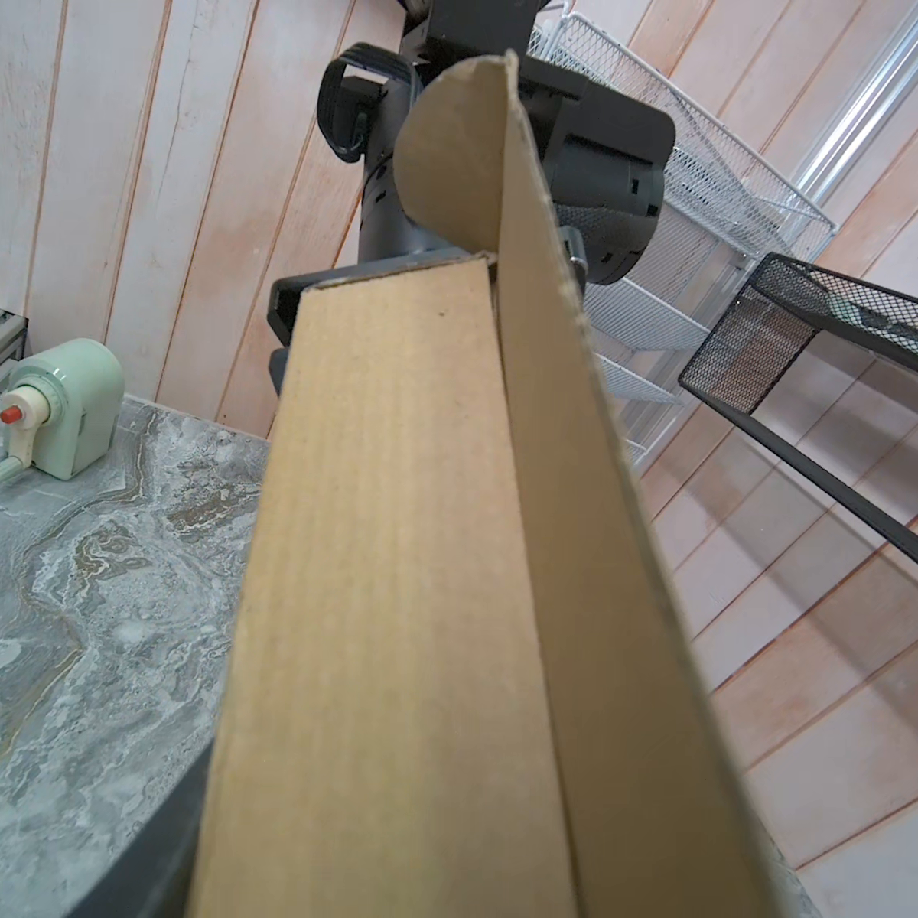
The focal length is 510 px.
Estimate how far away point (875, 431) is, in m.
0.487
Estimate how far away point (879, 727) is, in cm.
44.0
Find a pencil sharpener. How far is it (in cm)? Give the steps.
Position in the image: (66, 412)
Edges: (52, 475), (66, 341)
Size in the image = sqrt((66 - 52)^2 + (475 - 341)^2) = 135 px
Actual size: about 9.7 cm
Depth = focal length * actual size / size in the image = 510 * 9.7 / 135 = 36.6 cm
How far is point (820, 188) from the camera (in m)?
0.571
